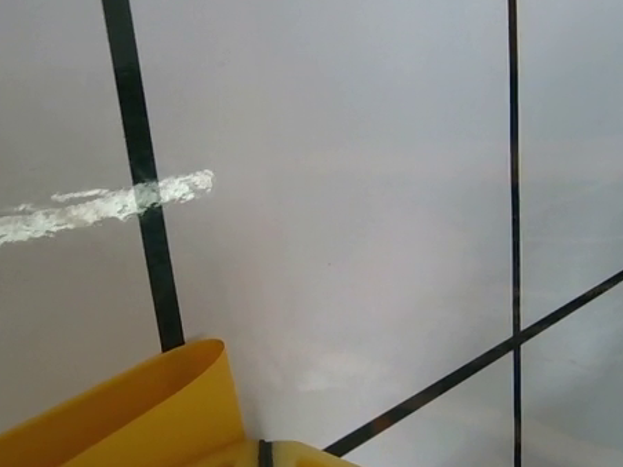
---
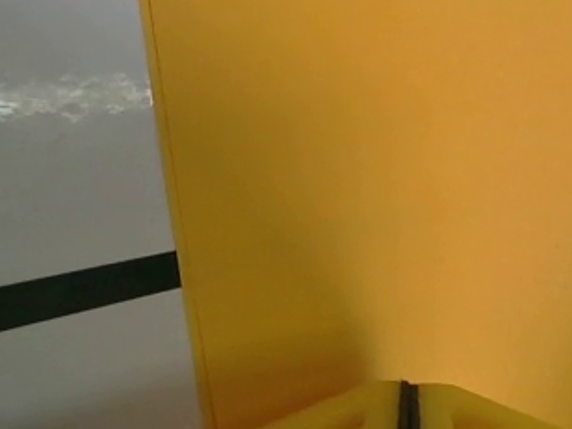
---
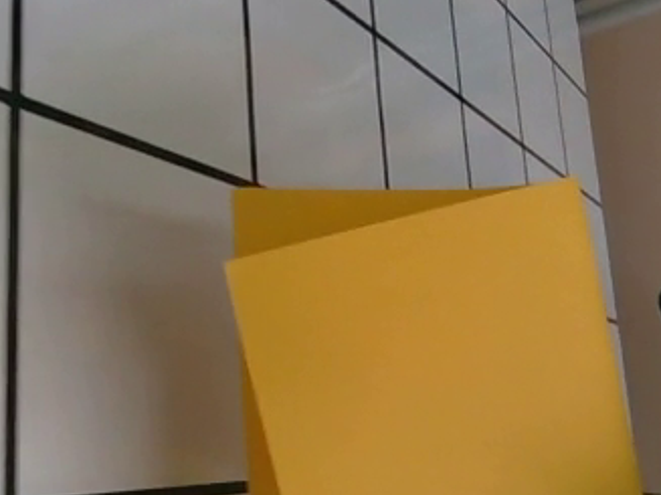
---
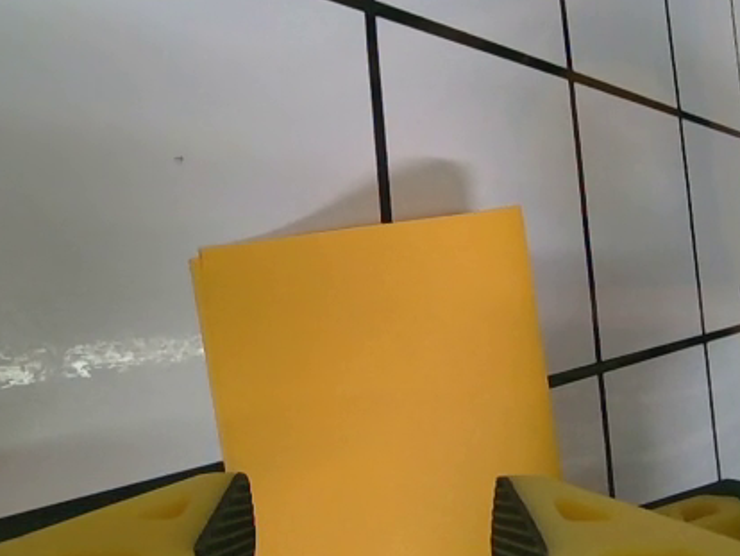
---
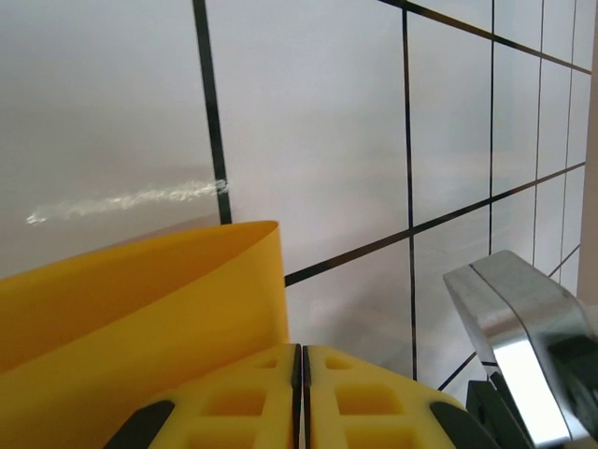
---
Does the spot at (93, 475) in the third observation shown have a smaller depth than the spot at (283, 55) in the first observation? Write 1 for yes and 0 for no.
0
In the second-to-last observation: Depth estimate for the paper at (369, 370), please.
roughly 15.4 cm
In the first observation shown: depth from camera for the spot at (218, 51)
roughly 8.2 cm
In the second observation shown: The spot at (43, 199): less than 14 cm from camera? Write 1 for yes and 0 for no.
1
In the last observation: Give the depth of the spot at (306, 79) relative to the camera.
roughly 12.3 cm
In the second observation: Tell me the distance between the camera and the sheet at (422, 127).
roughly 9.4 cm
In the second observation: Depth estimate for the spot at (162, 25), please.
roughly 7.3 cm
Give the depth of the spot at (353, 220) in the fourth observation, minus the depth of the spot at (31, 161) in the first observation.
9.5 cm
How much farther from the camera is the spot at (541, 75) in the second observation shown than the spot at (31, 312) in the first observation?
3.7 cm
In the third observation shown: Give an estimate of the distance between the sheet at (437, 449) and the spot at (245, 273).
roughly 5.4 cm
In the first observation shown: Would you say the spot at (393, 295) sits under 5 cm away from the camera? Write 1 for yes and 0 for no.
0
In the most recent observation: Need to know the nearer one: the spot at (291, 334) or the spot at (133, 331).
the spot at (133, 331)
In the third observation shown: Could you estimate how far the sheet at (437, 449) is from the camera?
roughly 16.8 cm
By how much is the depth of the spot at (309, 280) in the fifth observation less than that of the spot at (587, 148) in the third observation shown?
57.1 cm
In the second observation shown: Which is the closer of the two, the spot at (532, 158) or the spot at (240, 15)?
the spot at (240, 15)
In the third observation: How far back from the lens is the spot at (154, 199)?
roughly 23.3 cm
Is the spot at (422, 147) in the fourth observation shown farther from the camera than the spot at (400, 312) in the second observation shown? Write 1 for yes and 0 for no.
1
